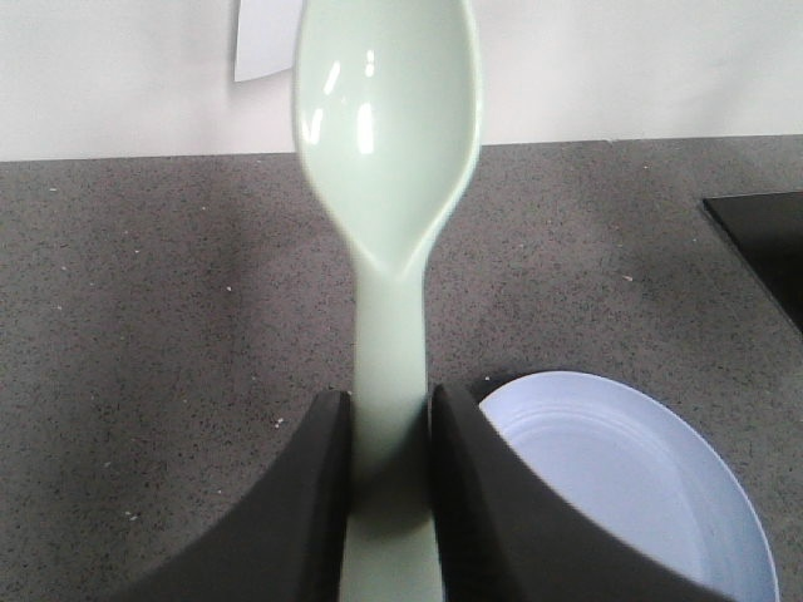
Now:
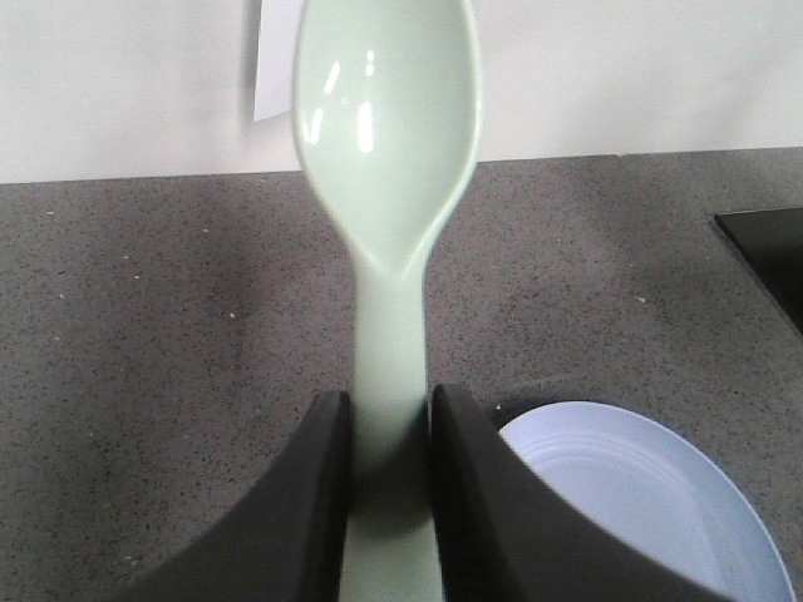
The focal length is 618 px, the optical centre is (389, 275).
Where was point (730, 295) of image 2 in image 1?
[717, 275]
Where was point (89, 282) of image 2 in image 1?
[91, 255]
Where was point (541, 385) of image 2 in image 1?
[529, 358]
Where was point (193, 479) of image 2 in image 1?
[191, 441]
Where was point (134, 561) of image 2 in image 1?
[134, 516]
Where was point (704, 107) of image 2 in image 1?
[693, 93]
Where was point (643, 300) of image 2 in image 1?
[630, 279]
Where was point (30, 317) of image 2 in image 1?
[33, 288]
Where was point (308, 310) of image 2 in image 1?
[303, 284]
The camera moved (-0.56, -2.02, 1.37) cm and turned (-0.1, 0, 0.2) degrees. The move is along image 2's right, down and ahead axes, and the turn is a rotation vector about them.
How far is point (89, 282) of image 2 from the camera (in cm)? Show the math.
In image 1: (91, 255)
Lens distortion: small
With the camera's turn undone = (91, 255) rotated by (0.1, 0, -0.2) degrees = (91, 255)
Parallax in y = 255 − 282 = -27 px
Pixels from centre = 255 − 275 = -20 px
Depth = (focal length × move down − pixels from centre × move ahead) ÷ parallax = (618 × (-2.02) − (-20) × 1.37) ÷ (-27) = (-1248.36 − (-27.4)) ÷ (-27) = -1220.96 ÷ (-27) = 45.2 cm
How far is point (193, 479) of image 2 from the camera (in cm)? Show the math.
In image 1: (191, 441)
Lens distortion: small
With the camera's turn undone = (191, 441) rotated by (0.1, 0, -0.2) degrees = (192, 441)
Parallax in y = 441 − 479 = -38 px
Pixels from centre = 441 − 275 = 166 px
Depth = (focal length × move down − pixels from centre × move ahead) ÷ parallax = (618 × (-2.02) − 166 × 1.37) ÷ (-38) = (-1248.36 − 227.42) ÷ (-38) = -1475.78 ÷ (-38) = 38.8 cm
